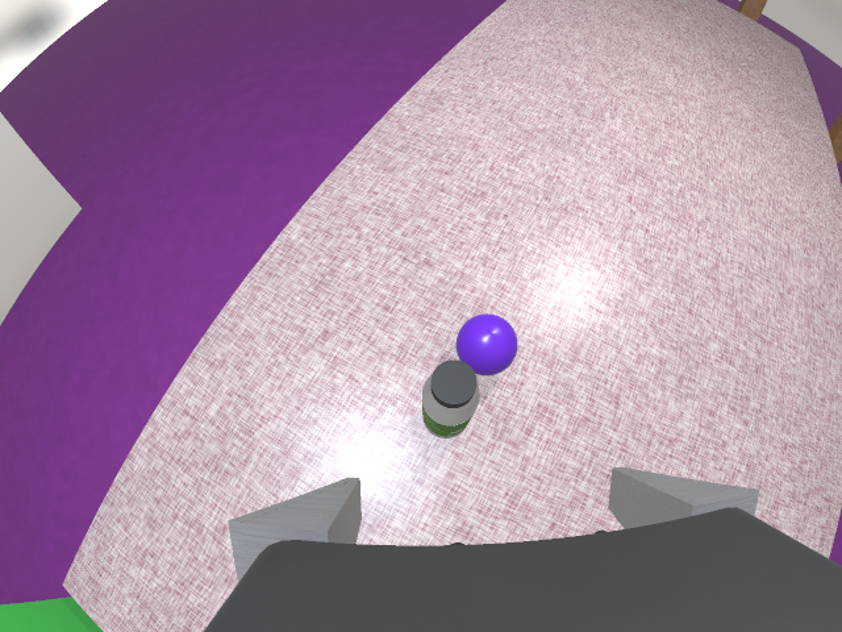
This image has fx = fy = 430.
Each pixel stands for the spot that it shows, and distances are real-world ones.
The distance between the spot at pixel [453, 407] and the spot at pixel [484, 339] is 9.1 centimetres.
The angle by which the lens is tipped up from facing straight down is 24°.
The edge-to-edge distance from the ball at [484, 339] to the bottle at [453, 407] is 2.0 centimetres.
